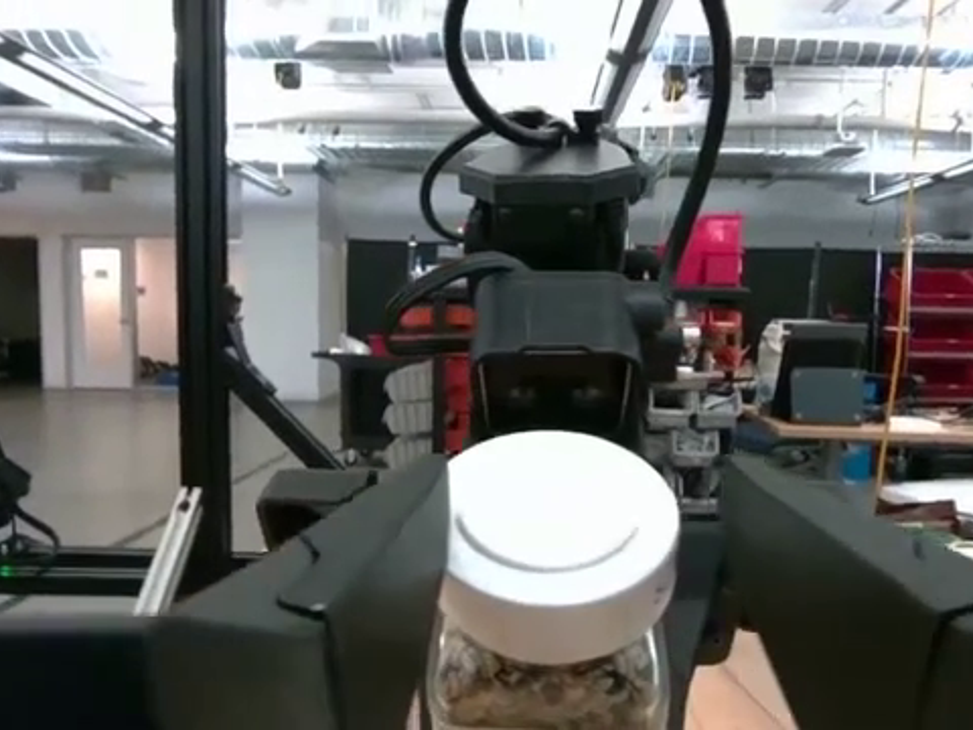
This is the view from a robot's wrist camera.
lateral delta fingertips to the cap @ <560, 526>
[centimeters] -> left by 0.4 cm
Find the distance between the cap @ <560, 526> and the camera. [centimeters] -> 10.8 cm
